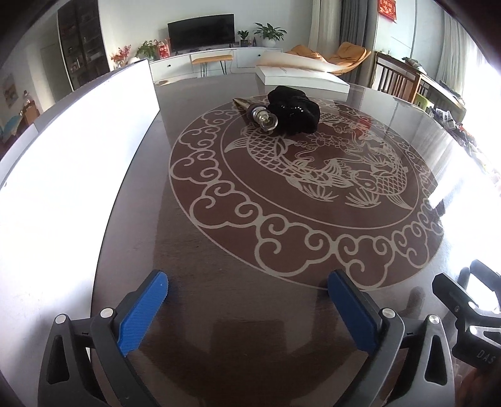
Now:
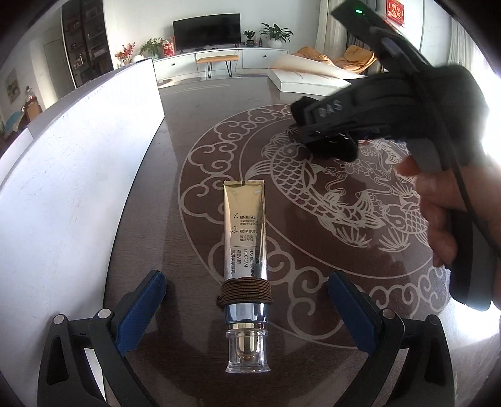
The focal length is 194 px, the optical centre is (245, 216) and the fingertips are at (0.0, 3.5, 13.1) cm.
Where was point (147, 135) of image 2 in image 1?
[143, 125]
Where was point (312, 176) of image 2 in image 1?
[284, 147]
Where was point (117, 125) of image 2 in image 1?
[114, 122]
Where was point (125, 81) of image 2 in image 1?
[122, 81]
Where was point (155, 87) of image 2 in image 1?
[151, 86]
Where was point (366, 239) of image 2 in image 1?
[333, 195]
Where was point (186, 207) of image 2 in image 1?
[174, 174]
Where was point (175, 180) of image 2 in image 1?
[166, 156]
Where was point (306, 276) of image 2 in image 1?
[272, 221]
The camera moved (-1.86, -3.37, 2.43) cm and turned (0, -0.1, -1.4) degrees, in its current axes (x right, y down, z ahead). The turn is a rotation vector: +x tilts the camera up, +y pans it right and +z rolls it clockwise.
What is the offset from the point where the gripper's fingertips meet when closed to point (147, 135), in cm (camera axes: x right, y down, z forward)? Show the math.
Match in image 1: (143, 125)
Lens distortion: too large to triangulate
Estimated depth ≈ 19.1 cm
Right of the camera ≈ -11.5 cm
Down from the camera ≈ -9.5 cm
Offset = (right, down, depth) - fingertips = (-11.5, -9.5, 19.1) - (0.0, 3.5, 13.1) = (-11.5, -13.0, 6.0) cm
Is that point where the fingertips would close? no
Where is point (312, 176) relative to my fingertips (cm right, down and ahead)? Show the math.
Match in image 1: (284, 147)
Lens distortion: small
Without the rotation = (284, 147) rotated by (0, 0.1, 1.4) degrees = (286, 148)
Disparity in y = 148 - 176 = -28 px
Pixels from centre = 148 - 216 = -68 px
Depth = (focal length × move down - pixels from centre × move ahead) / disparity = (194 × (-3.37) - (-68) × 2.43) / (-28) = (-653.78 - (-165.24)) / (-28) = -488.54 / (-28) = 17.4 cm
Right of the camera ≈ 6.4 cm
Down from the camera ≈ -3.9 cm
Offset = (right, down, depth) - fingertips = (6.4, -3.9, 17.4) - (0.0, 3.5, 13.1) = (6.4, -7.4, 4.3) cm
Is that point where the fingertips would close? no
